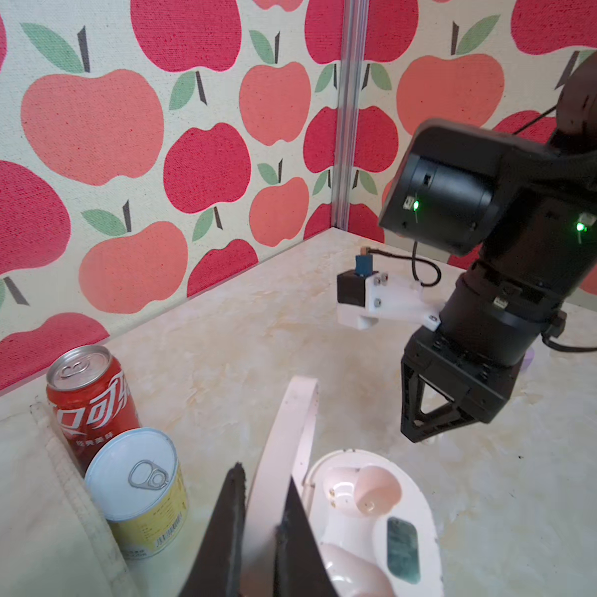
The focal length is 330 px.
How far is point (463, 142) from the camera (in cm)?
15.9
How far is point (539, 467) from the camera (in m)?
0.325
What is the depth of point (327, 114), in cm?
74.9
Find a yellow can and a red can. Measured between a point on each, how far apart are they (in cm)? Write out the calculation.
Yellow can: at (133, 475), depth ≈ 27.3 cm
Red can: at (87, 388), depth ≈ 28.3 cm
Difference across the image ≈ 7.7 cm
Depth difference = 28.3 - 27.3 = 1.0 cm
Distance = √(difference across the image² + depth difference²) = √(7.7² + 1.0²) = 7.8 cm
